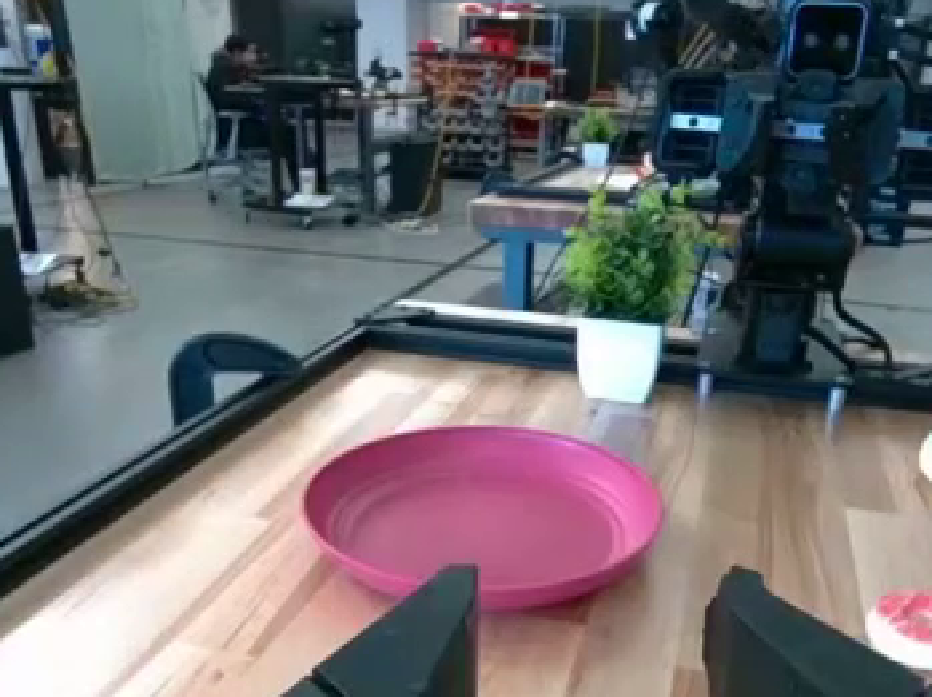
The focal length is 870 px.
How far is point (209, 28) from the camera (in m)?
5.017
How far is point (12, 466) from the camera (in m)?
2.668
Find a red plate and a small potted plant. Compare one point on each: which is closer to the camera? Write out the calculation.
Red plate: at (514, 500), depth ≈ 52.9 cm
Small potted plant: at (634, 241), depth ≈ 66.8 cm
Comparison: 52.9 < 66.8
Answer: red plate
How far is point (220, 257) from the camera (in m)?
5.321
